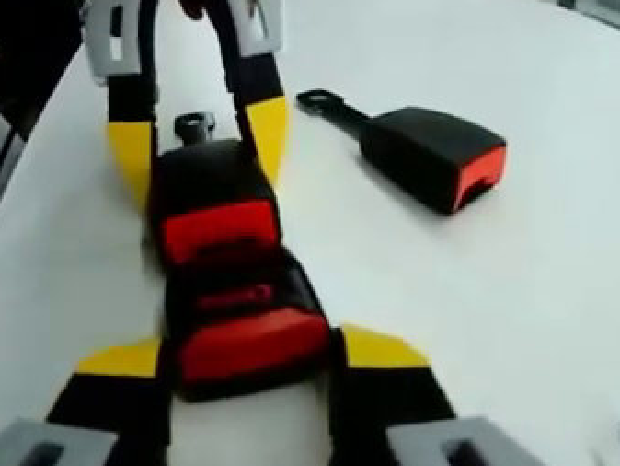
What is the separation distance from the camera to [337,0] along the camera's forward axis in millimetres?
604

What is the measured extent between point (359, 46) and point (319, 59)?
0.067 metres

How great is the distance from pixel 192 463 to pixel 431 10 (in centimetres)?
67.5

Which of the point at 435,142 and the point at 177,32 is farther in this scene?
the point at 177,32

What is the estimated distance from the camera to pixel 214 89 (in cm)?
29.5

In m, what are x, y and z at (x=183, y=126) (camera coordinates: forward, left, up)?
(0.233, 0.081, 0.068)

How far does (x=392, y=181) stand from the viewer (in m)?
0.203

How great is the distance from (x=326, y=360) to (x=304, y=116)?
0.180 meters

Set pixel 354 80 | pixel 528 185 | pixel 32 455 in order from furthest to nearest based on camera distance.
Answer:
pixel 354 80 > pixel 528 185 > pixel 32 455

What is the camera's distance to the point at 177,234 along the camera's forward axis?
0.134m

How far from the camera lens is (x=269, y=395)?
0.118 meters

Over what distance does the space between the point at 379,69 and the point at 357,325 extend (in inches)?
10.60

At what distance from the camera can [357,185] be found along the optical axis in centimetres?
20.0

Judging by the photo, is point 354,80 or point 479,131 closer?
point 479,131

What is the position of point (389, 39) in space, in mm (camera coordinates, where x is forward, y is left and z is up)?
(412, -101, 220)

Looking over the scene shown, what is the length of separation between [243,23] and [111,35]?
0.199ft

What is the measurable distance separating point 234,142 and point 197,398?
0.121 meters

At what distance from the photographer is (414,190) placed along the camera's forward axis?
0.612 feet

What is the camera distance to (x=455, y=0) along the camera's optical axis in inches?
25.64

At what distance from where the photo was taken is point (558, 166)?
21.5 cm

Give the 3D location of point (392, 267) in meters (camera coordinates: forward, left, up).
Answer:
(0.158, -0.034, -0.015)

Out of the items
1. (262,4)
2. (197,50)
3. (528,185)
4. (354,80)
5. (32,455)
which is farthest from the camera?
(197,50)

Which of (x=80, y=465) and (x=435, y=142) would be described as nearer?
(x=80, y=465)
